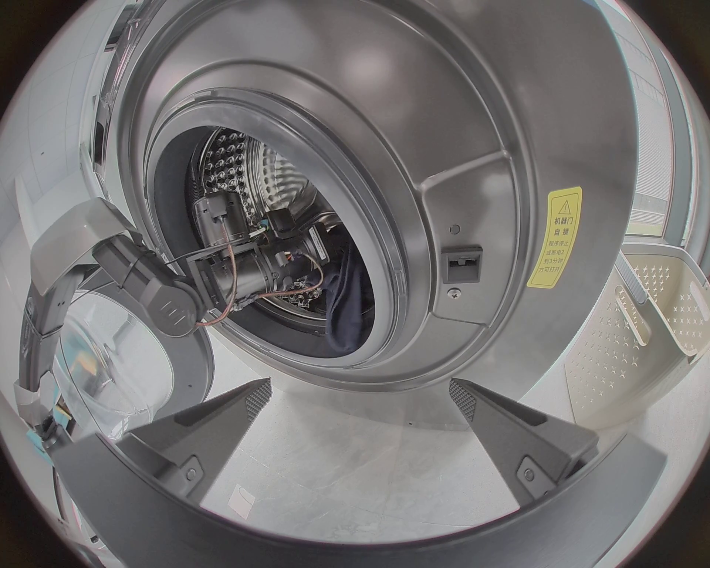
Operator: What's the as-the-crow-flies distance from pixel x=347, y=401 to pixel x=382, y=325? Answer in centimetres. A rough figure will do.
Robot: Estimated: 30 centimetres.
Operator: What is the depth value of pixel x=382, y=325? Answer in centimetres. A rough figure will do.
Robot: It's about 15 centimetres away.
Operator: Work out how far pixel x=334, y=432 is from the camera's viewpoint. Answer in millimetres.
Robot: Pixel x=334, y=432 sits about 428 millimetres away.
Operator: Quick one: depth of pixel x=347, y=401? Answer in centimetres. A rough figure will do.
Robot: I'd say 36 centimetres.
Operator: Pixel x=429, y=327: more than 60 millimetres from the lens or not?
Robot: yep
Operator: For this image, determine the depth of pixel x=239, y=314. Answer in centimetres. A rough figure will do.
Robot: Estimated at 29 centimetres.
